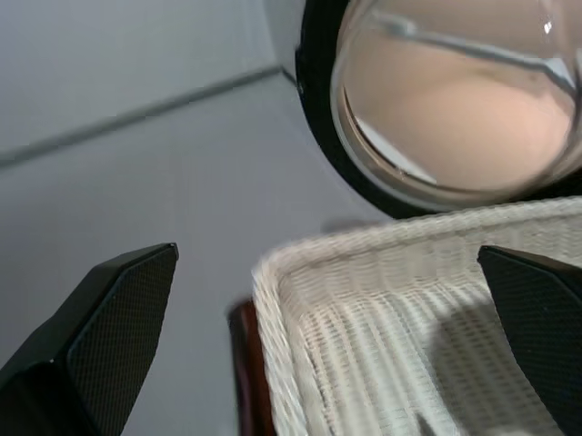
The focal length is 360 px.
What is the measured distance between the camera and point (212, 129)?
4.637 ft

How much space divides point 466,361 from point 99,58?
5.731ft

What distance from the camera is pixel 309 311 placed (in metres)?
0.28

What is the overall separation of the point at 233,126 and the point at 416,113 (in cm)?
109.9

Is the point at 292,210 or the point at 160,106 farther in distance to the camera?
the point at 160,106

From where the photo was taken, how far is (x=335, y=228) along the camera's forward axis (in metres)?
0.87

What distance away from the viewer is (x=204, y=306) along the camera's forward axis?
0.76 m

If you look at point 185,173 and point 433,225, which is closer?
point 433,225

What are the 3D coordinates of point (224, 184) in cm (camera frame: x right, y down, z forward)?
(-19.9, -11.5, 109.8)

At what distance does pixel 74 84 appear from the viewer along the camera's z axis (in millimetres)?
1528

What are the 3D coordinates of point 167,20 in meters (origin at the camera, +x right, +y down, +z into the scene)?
(-0.511, -0.852, 1.485)

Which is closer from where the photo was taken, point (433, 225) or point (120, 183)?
point (433, 225)

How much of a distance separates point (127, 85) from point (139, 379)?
1798 millimetres

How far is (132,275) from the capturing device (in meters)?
0.09

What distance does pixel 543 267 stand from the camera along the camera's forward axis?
0.08 m

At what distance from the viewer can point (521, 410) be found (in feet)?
0.75

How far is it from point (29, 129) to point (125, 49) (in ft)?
1.88

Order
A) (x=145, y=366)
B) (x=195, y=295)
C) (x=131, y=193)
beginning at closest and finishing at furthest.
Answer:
1. (x=145, y=366)
2. (x=195, y=295)
3. (x=131, y=193)

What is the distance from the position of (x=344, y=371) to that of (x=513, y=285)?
19.1 cm

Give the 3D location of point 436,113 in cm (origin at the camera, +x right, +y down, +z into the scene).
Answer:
(15.7, -11.5, 37.7)

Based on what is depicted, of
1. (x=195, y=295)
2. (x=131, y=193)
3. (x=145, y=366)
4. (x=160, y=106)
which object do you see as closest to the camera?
(x=145, y=366)

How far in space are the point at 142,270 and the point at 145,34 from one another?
1716 mm

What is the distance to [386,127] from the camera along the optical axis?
16.23 inches
